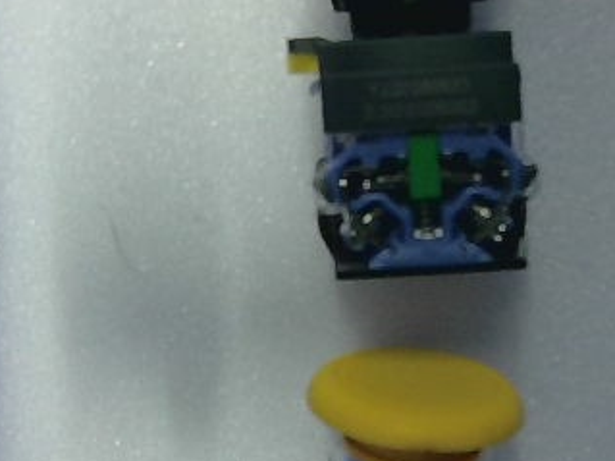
I want the one farther from the camera, the spot near (403, 43) or the surface at (187, 224). -> Probably the surface at (187, 224).
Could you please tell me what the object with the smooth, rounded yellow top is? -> It looks like a push-button with a mushroom-shaped cap.
Between the surface at (33, 168) and the surface at (326, 107), what's closest to the camera? -> That's the surface at (326, 107).
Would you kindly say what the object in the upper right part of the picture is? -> It looks like an electrical switch contact block, in black and blue with a green piece in the middle.
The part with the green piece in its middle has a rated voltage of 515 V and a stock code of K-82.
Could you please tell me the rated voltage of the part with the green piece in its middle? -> Its rated voltage is 515 V.
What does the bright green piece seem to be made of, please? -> It seems to be made of plastic.
